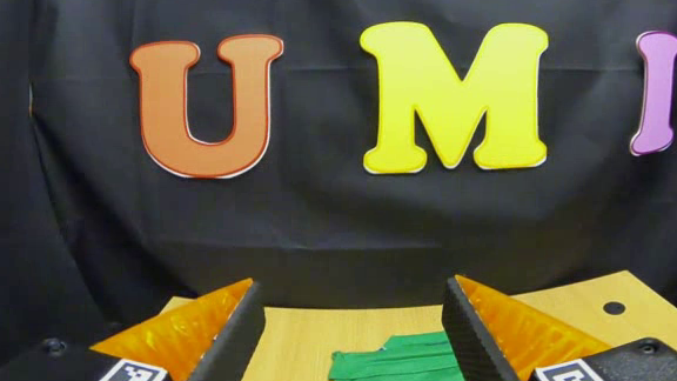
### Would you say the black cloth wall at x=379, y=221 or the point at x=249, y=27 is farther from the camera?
The black cloth wall at x=379, y=221

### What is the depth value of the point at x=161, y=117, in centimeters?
61 centimeters

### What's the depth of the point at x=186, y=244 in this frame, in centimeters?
70 centimeters

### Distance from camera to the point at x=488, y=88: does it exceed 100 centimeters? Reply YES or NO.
NO

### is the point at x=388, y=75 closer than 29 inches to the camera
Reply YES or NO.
YES

